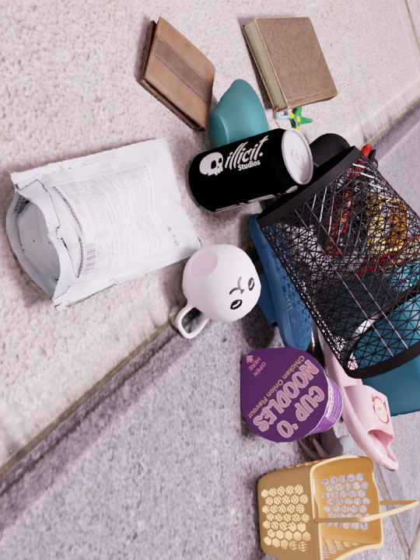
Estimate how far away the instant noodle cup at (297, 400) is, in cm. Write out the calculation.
Opposite edges: (240, 395), (341, 396)
Physical span ≈ 13.7 cm
Span in pixels = sqrt((341 - 240)^2 + (396 - 395)^2) = 101 px
Focal length ≈ 710 px
Distance from the camera = focal length * physical span / span in pixels = 710 * 13.7 / 101 = 96.3 cm
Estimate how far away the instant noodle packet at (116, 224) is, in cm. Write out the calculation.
Opposite edges: (12, 252), (181, 194)
Physical span ≈ 19.1 cm
Span in pixels = sqrt((181 - 12)^2 + (252 - 194)^2) = 179 px
Distance from the camera = focal length * physical span / span in pixels = 710 * 19.1 / 179 = 75.8 cm
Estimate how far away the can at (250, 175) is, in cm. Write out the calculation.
Opposite edges: (190, 190), (311, 151)
Physical span ≈ 16.1 cm
Span in pixels = sqrt((311 - 190)^2 + (190 - 151)^2) = 127 px
Distance from the camera = focal length * physical span / span in pixels = 710 * 16.1 / 127 = 90.0 cm
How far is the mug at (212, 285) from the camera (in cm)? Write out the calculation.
Opposite edges: (197, 251), (197, 335)
Physical span ≈ 10.1 cm
Span in pixels = 335 - 251 = 84 px
Distance from the camera = focal length * physical span / span in pixels = 710 * 10.1 / 84 = 85.4 cm
